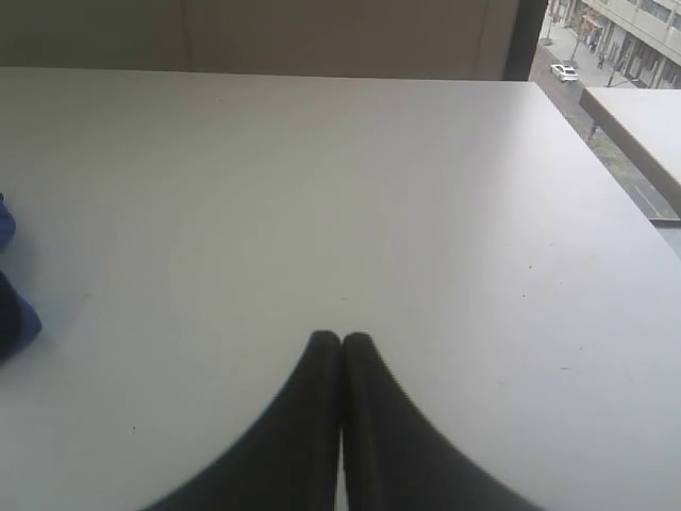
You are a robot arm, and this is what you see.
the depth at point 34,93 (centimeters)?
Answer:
63.8 cm
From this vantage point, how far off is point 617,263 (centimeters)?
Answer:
40.0 cm
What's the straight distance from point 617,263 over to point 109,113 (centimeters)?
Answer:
53.5 cm
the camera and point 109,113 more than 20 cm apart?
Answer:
Yes
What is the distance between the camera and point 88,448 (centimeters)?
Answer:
26.7 cm
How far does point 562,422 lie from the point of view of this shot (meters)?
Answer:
0.287 m
